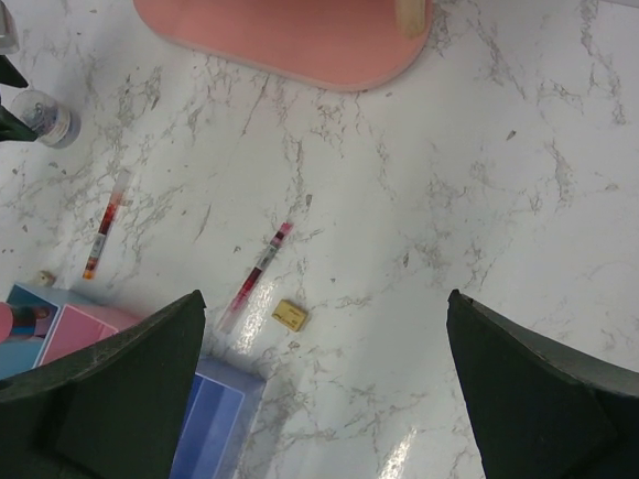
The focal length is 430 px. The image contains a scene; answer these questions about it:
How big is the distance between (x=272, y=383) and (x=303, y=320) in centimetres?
7.7

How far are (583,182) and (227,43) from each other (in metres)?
0.433

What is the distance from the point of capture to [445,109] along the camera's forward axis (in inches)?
18.78

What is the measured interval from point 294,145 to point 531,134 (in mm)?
261

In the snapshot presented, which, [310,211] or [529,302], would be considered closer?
[529,302]

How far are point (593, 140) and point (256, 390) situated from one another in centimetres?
42.9

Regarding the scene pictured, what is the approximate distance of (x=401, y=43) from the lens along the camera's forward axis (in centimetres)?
47.4

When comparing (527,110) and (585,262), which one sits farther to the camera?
(527,110)

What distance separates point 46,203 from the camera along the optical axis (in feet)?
1.878

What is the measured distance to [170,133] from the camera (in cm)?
55.0

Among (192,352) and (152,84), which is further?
(152,84)

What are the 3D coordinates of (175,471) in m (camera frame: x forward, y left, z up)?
(0.462, 0.155, -0.251)

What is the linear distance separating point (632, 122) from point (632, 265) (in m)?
0.149

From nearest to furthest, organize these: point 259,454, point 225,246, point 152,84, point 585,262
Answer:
point 585,262
point 259,454
point 225,246
point 152,84

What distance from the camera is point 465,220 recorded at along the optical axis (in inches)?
17.72

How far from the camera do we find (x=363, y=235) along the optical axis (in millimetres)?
471

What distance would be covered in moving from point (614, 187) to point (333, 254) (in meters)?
0.295

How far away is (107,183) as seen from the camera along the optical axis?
55.7cm

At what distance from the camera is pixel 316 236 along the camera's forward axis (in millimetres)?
483

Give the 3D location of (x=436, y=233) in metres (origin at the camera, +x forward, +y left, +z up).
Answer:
(0.454, -0.124, 0.006)

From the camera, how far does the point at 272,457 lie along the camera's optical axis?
0.449 metres

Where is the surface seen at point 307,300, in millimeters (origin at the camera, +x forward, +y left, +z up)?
(471, 12, -66)

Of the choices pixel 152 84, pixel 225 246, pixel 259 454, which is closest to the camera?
pixel 259 454
